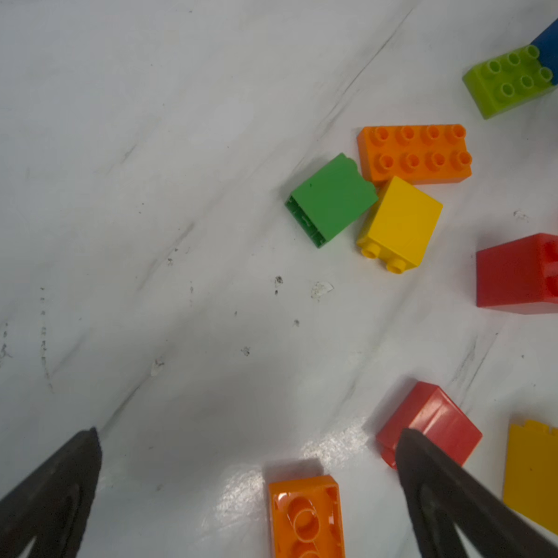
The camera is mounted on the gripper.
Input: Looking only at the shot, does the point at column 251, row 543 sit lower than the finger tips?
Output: Yes.
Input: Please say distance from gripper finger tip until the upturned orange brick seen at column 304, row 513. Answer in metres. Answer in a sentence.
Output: The upturned orange brick seen at column 304, row 513 sits 0.072 m from the gripper's fingertips.
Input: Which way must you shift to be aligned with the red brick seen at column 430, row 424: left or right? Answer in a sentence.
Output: Relative to the end effector, the red brick seen at column 430, row 424 falls on the right.
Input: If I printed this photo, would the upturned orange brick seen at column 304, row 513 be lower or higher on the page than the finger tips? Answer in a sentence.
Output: The upturned orange brick seen at column 304, row 513 is lower in the photo.
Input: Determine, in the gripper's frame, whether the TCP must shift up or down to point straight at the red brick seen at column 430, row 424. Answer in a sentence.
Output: In the gripper's frame, the vertical direction toward the red brick seen at column 430, row 424 is down.
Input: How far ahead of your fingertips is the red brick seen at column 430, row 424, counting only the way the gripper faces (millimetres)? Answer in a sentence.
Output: Along where the gripper points, the separation between its tips and the red brick seen at column 430, row 424 is 41 mm.
